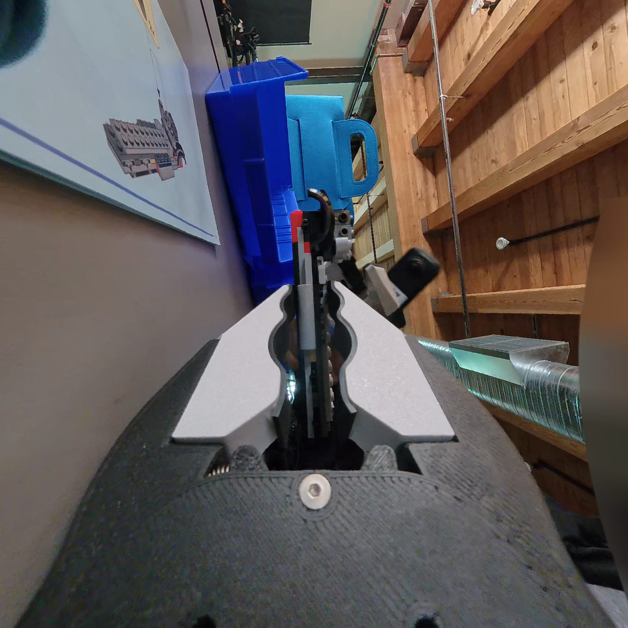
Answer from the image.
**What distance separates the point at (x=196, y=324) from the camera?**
142mm.

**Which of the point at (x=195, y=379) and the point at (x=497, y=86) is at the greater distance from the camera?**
The point at (x=497, y=86).

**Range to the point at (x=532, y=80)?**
2456mm.

